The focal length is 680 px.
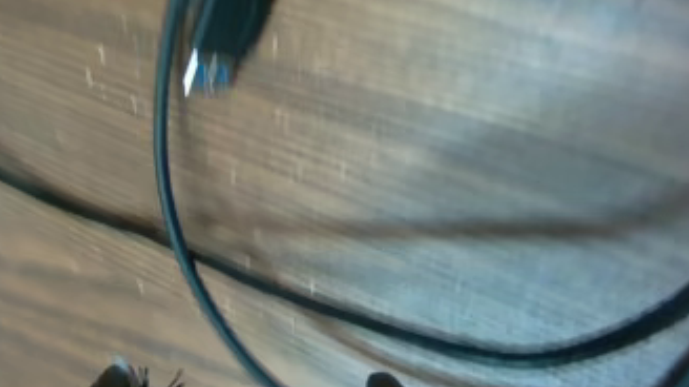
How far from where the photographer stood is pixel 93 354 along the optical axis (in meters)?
0.25

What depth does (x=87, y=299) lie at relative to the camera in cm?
24.6

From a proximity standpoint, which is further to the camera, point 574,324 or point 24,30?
point 24,30

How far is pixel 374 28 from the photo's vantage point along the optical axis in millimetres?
167

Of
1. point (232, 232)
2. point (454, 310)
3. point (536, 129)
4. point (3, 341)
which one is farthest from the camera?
point (3, 341)

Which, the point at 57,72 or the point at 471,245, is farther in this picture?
the point at 57,72

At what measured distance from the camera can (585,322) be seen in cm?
16.7

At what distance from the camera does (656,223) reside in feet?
0.50

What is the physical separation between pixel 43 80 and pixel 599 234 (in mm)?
179

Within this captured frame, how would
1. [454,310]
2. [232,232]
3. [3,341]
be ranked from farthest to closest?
[3,341]
[232,232]
[454,310]

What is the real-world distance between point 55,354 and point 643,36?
0.23m

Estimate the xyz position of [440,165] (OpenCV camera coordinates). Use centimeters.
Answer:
(2.3, -0.7, 17.0)

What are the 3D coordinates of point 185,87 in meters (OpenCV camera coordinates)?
(-0.047, -0.032, 0.197)

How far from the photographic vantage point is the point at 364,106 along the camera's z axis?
6.87 inches

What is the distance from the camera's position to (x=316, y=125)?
18.2cm

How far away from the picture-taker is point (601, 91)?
15.0cm

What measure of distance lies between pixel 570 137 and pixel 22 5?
0.584 feet

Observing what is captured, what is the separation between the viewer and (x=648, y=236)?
0.508 feet

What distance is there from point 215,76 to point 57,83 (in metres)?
0.07

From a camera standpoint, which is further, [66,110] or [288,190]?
[66,110]

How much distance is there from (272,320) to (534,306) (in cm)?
7.8

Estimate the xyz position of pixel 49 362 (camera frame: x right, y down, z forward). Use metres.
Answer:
(-0.120, 0.069, 0.268)

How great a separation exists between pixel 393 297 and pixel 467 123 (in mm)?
52
